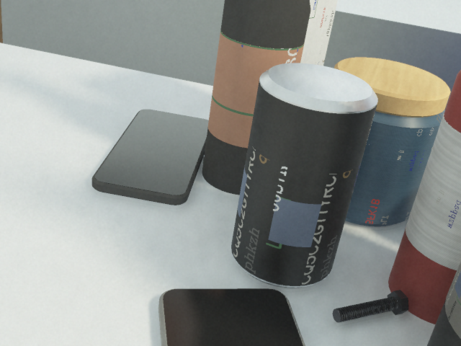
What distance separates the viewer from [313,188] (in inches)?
12.53

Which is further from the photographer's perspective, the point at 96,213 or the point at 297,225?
the point at 96,213

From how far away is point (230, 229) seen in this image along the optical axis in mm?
403

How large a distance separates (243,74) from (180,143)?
10.9 cm

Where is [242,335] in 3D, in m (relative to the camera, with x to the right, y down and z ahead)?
(0.006, 0.084, 0.304)

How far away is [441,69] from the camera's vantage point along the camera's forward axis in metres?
3.628

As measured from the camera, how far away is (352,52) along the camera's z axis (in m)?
3.679

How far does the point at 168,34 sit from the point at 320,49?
3081 millimetres

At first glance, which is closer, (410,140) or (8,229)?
(8,229)

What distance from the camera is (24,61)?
2.068 ft

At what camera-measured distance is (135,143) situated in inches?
18.83

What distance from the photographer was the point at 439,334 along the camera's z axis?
296mm

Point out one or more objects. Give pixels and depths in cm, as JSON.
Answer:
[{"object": "can", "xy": [300, 171], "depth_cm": 31.4}]

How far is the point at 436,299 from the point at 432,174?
0.073m

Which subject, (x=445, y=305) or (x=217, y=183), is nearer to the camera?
(x=445, y=305)

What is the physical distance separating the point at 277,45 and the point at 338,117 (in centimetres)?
11.1

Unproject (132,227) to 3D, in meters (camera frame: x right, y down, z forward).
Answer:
(-0.065, 0.036, 0.389)

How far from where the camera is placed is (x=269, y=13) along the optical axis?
14.99 inches
